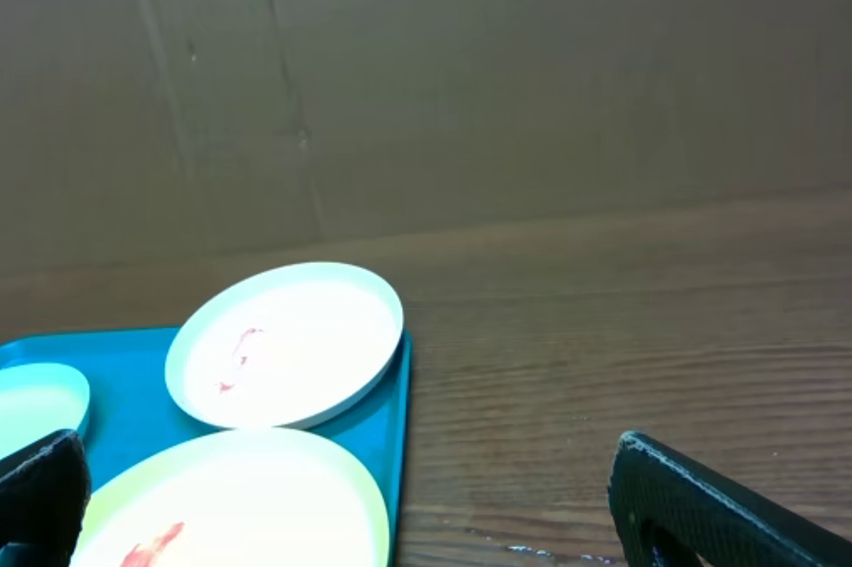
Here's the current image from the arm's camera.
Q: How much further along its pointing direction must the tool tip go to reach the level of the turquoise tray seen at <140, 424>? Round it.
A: 10 in
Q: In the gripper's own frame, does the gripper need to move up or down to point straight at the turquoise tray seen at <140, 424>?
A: down
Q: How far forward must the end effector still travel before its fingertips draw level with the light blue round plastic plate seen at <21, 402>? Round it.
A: 11 in
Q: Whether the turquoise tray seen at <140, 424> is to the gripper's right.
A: no
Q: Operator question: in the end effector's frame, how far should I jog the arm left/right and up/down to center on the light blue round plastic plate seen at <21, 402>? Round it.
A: 11 in left / 9 in down
